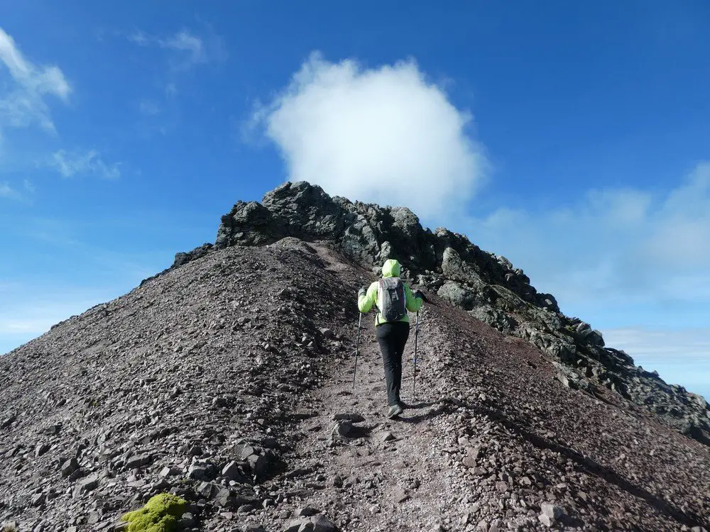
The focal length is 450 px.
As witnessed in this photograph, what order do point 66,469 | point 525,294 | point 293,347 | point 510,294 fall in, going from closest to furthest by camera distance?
point 66,469
point 293,347
point 510,294
point 525,294

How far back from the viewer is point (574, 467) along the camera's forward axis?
28.0 feet

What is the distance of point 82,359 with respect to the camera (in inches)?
717

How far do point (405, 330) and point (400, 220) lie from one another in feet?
95.8

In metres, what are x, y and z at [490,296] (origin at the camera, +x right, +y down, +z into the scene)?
(8.61, 1.91, 28.30)

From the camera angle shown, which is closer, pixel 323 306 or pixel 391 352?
pixel 391 352

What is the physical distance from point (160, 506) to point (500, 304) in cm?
2414

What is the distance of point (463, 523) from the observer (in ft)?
20.9

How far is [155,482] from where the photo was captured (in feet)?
24.5

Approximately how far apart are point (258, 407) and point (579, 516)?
686 centimetres

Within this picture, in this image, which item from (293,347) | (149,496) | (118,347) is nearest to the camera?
(149,496)

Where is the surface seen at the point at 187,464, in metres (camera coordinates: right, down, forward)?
(-3.01, 3.55, 8.00)

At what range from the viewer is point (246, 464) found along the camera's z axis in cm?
812

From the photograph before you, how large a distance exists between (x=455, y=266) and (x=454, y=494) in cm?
2687

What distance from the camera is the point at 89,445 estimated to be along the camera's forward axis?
10.0 meters

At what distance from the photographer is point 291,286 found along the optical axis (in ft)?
66.9

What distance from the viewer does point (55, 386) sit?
15805 millimetres

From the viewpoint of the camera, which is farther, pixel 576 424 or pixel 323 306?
pixel 323 306

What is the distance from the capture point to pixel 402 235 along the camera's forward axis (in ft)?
122

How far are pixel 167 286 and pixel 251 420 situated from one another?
16888 mm

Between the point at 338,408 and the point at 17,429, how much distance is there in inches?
395

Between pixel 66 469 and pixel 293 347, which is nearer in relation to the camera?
pixel 66 469

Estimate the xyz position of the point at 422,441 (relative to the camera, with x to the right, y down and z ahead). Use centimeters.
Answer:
(132, 346, 880)
